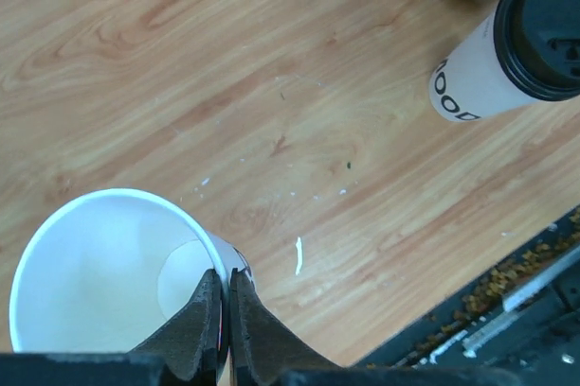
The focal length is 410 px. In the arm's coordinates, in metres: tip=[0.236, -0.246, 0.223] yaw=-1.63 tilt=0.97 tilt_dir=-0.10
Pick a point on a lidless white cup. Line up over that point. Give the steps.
Lidless white cup: at (120, 253)
Where the gripper would land: (210, 270)
Gap right in the image ≈ -0.044 m
Gap up in the image ≈ 0.009 m
Image right, in the arm's axes = (cos(yaw), sin(yaw)) = (cos(-1.63), sin(-1.63)) = (-0.059, -0.998)
Image up, in the arm's axes = (-sin(yaw), cos(yaw)) = (0.998, -0.059)
Move = gap right × image right + gap up × image up = -0.044 × (-0.059, -0.998) + 0.009 × (0.998, -0.059) = (0.012, 0.043) m
New position = tip + move = (0.236, -0.246) + (0.012, 0.043) = (0.248, -0.203) m
Distance to move = √(0.012² + 0.043²) = 0.045 m
Already lined up (within 0.02 m)? 0.045 ≥ 0.02, so no
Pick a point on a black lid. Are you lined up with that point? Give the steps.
Black lid: at (567, 33)
Where the gripper would land: (210, 270)
Gap right in the image ≈ 0.234 m
Gap up in the image ≈ 0.163 m
Image right, in the arm's axes = (cos(yaw), sin(yaw)) = (cos(-1.63), sin(-1.63)) = (-0.059, -0.998)
Image up, in the arm's axes = (-sin(yaw), cos(yaw)) = (0.998, -0.059)
Move = gap right × image right + gap up × image up = 0.234 × (-0.059, -0.998) + 0.163 × (0.998, -0.059) = (0.149, -0.243) m
New position = tip + move = (0.236, -0.246) + (0.149, -0.243) = (0.385, -0.489) m
Distance to move = √(0.149² + (-0.243)²) = 0.285 m
Lined up (within 0.02 m)? 0.285 ≥ 0.02, so no
